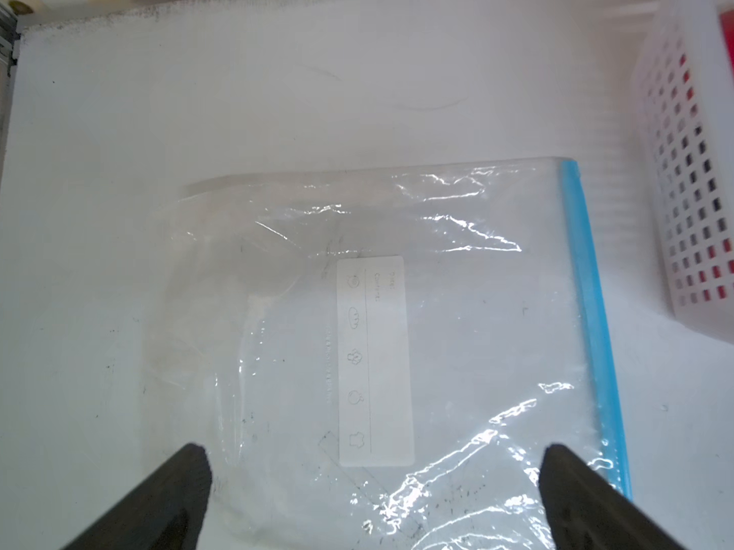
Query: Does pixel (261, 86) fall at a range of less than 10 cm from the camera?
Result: Nope.
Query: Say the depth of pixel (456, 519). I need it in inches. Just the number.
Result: 8.9
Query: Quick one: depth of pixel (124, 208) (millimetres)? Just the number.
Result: 297
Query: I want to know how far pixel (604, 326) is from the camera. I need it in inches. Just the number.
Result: 9.4
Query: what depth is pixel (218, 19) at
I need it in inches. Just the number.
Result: 12.8
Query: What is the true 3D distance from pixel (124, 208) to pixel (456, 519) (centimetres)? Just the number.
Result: 34.7
